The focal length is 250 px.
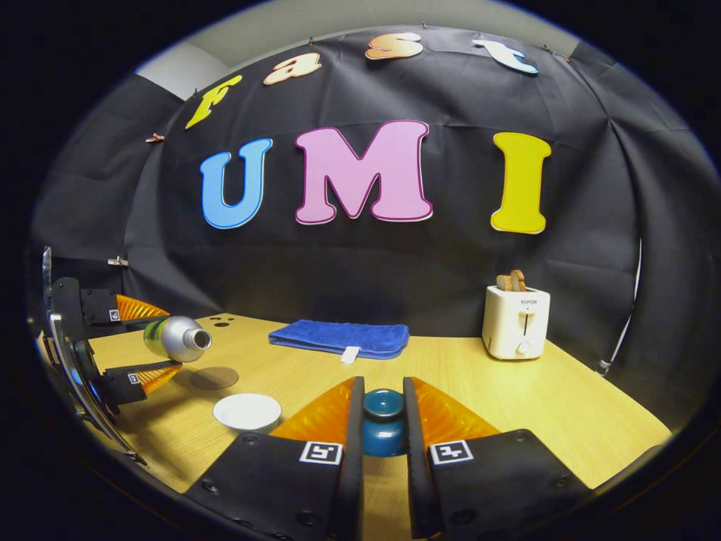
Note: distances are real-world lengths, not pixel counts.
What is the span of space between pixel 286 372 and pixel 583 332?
0.719 metres

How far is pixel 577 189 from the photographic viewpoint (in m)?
0.404

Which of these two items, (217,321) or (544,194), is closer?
(544,194)

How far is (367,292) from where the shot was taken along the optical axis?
692mm

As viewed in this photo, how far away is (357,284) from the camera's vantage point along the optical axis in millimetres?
694

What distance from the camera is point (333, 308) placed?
735mm

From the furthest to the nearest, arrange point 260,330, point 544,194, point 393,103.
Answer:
point 260,330 → point 393,103 → point 544,194

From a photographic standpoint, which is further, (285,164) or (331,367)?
(285,164)

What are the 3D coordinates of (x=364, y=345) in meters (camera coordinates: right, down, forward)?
(0.008, 0.210, 0.573)

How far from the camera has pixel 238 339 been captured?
639 millimetres

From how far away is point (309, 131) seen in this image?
622 millimetres

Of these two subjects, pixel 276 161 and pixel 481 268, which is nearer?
pixel 481 268

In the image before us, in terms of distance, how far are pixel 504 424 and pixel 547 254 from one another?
490mm

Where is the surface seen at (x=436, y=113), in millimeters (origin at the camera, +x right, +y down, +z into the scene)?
(198, -500, 517)

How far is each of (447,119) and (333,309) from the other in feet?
2.358

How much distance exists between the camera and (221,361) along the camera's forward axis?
46.3 cm

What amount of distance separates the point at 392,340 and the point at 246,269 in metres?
0.560

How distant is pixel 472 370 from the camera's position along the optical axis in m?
0.416

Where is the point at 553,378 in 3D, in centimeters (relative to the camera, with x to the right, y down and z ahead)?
(35.8, 23.0, 30.1)

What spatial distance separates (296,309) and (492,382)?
627 millimetres

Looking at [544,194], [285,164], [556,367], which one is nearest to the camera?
[556,367]

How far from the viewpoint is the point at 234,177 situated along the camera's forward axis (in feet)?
2.344

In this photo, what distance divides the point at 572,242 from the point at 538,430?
0.514 m
